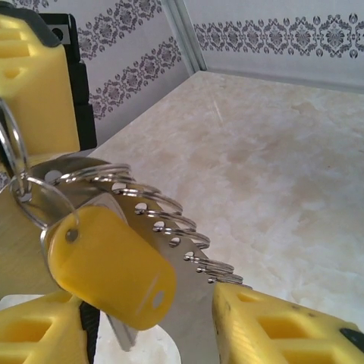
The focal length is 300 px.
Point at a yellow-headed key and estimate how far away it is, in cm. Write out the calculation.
Pixel: (111, 265)
Edges: (85, 301), (140, 236)
Span in the image = √((140 - 85)² + (301 - 236)²) = 85 px
Real span ≈ 2.3 cm
Distance = focal length × real span / span in the image = 300 × 2.3 / 85 = 8.1 cm
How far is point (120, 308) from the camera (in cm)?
8.2
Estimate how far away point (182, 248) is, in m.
0.11
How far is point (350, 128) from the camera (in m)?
0.43
